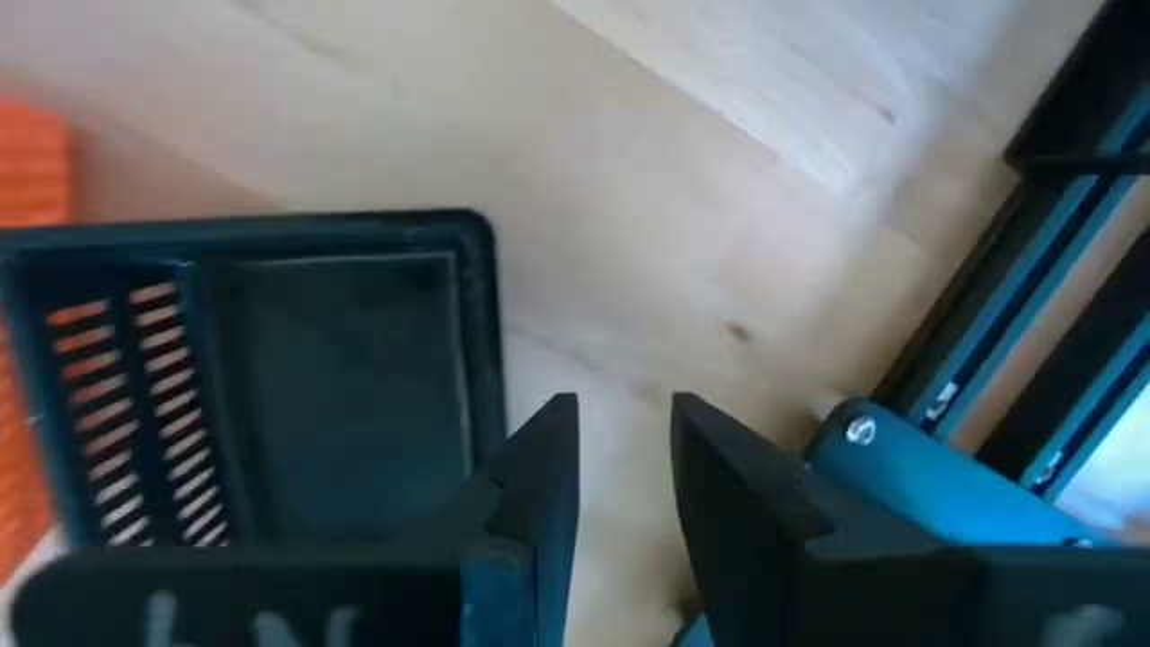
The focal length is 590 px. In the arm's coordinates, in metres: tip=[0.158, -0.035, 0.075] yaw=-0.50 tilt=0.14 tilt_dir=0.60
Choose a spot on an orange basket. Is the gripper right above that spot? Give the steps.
Orange basket: at (33, 133)
Going straight down, the gripper lands at: (587, 314)
Offset right in the image ≈ -0.154 m
Offset up in the image ≈ 0.056 m
Image right, in the arm's axes = (cos(yaw), sin(yaw)) = (cos(-0.50), sin(-0.50)) = (0.878, -0.479)
Image up, in the arm's axes = (-sin(yaw), cos(yaw)) = (0.479, 0.878)
Move = offset right * image right + offset up * image up = -0.154 * (0.878, -0.479) + 0.056 * (0.479, 0.878) = (-0.108, 0.123) m
Target = tip + move = (0.158, -0.035) + (-0.108, 0.123) = (0.050, 0.088) m
Length of the move = sqrt((-0.108)^2 + 0.123^2) = 0.164 m
Lined up (within 0.02 m)? 0.164 >= 0.02, so no
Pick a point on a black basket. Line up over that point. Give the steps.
Black basket: at (261, 371)
Going straight down, the gripper lands at: (587, 314)
Offset right in the image ≈ -0.109 m
Offset up in the image ≈ -0.018 m
Image right, in the arm's axes = (cos(yaw), sin(yaw)) = (cos(-0.50), sin(-0.50)) = (0.878, -0.479)
Image up, in the arm's axes = (-sin(yaw), cos(yaw)) = (0.479, 0.878)
Move = offset right * image right + offset up * image up = -0.109 * (0.878, -0.479) + (-0.018) * (0.479, 0.878) = (-0.104, 0.036) m
Target = tip + move = (0.158, -0.035) + (-0.104, 0.036) = (0.054, 0.001) m
Length of the move = sqrt((-0.104)^2 + 0.036^2) = 0.110 m
Lined up to begin with (within 0.02 m)? 0.110 >= 0.02, so no
